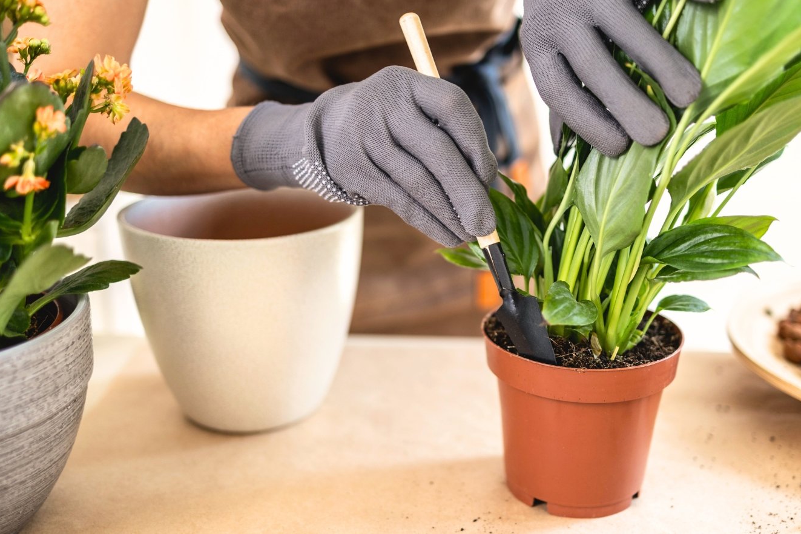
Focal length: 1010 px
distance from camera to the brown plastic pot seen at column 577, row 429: 0.607 metres
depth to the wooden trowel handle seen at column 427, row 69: 0.627 metres
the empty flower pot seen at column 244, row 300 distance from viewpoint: 0.665 metres
